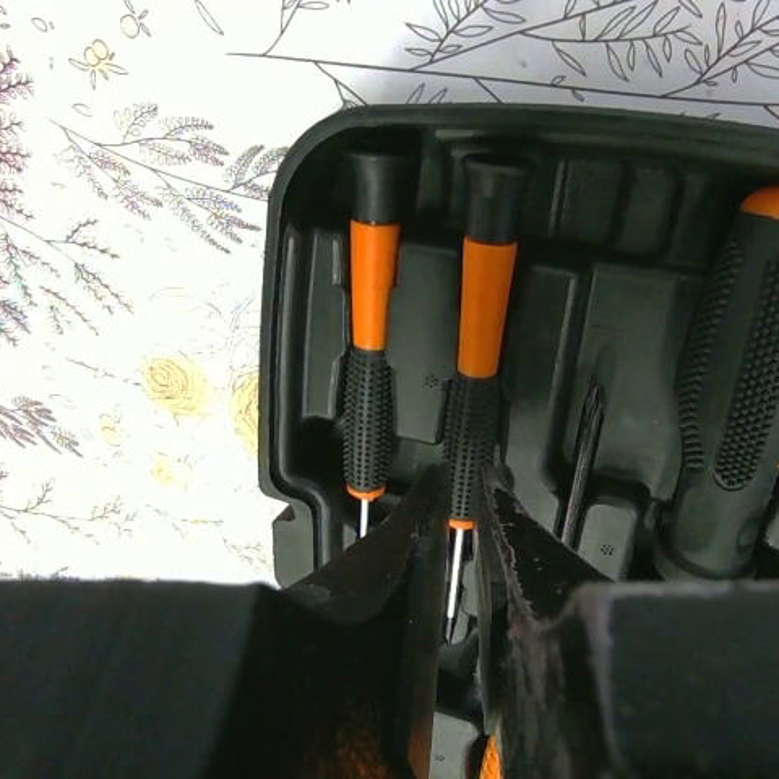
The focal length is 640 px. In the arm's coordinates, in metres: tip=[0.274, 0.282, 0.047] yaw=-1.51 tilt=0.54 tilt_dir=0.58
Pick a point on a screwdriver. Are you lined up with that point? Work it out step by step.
Screwdriver: pixel (761, 356)
Going straight down, the gripper lands at: (479, 445)
Gap right in the image ~ 0.060 m
Gap up in the image ~ 0.033 m
Image right, in the arm's axes = (cos(yaw), sin(yaw)) = (cos(-1.51), sin(-1.51)) = (0.061, -0.998)
Image up, in the arm's axes = (-sin(yaw), cos(yaw)) = (0.998, 0.061)
Move = gap right * image right + gap up * image up = 0.060 * (0.061, -0.998) + 0.033 * (0.998, 0.061) = (0.037, -0.058) m
New position = tip + move = (0.274, 0.282) + (0.037, -0.058) = (0.311, 0.224) m
Length of the move = sqrt(0.037**2 + (-0.058)**2) = 0.069 m
Lined up (within 0.02 m)? 0.069 >= 0.02, so no
